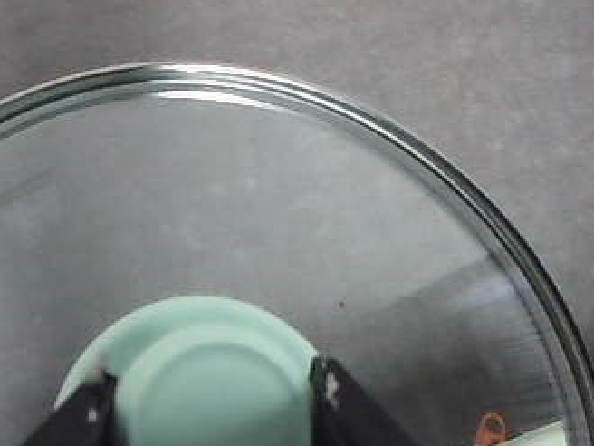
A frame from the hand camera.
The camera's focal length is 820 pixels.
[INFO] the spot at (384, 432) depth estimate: 99 mm.
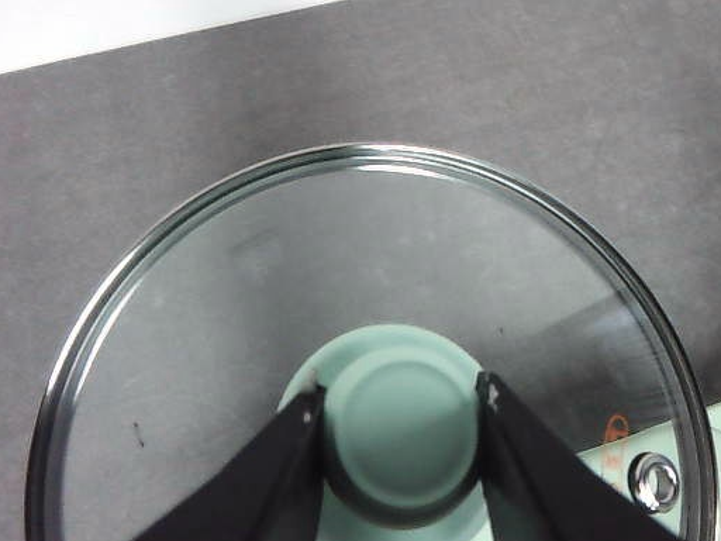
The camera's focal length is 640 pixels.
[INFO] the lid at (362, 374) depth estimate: 110 mm.
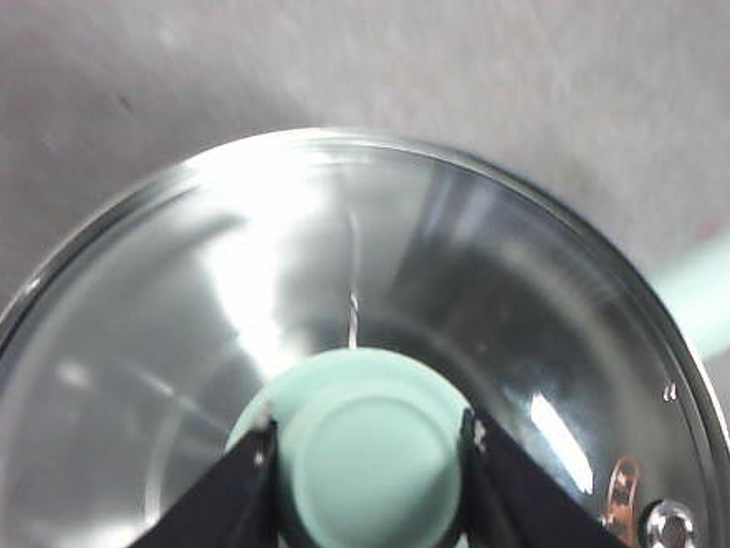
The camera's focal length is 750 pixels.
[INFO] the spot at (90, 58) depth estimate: 344 mm.
